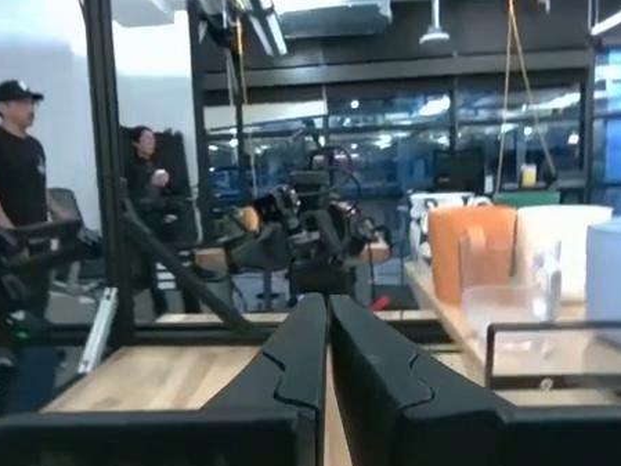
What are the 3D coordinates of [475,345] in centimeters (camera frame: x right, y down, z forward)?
(13.0, 8.9, 35.9)

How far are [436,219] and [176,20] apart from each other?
360.4 centimetres

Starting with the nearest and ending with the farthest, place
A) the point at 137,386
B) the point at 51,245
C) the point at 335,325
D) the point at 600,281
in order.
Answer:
1. the point at 335,325
2. the point at 600,281
3. the point at 137,386
4. the point at 51,245

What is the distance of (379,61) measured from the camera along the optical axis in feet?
14.382

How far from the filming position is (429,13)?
4356 mm

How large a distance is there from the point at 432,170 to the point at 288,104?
1.535 m

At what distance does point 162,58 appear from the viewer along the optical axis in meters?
3.463

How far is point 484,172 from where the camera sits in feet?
13.941

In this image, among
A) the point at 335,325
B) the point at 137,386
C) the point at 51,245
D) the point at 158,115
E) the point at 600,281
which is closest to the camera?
the point at 335,325

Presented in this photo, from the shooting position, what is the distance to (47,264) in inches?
35.00

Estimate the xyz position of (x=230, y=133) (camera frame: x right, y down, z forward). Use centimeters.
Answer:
(-74.4, -91.8, 412.4)

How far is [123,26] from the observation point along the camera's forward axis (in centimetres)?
344.0

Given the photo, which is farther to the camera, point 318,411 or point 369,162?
point 369,162

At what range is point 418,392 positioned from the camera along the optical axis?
6.3 cm

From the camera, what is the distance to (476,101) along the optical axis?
14.236ft

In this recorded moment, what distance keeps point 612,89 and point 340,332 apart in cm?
496.3

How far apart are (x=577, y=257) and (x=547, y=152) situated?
4.362m

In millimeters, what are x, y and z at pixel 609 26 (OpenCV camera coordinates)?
(2685, -1853, 4112)

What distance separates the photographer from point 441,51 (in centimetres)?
435.6

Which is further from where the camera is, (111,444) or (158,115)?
(158,115)

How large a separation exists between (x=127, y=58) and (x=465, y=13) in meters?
3.128

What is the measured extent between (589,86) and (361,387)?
503.0 cm

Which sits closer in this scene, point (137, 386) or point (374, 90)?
point (137, 386)
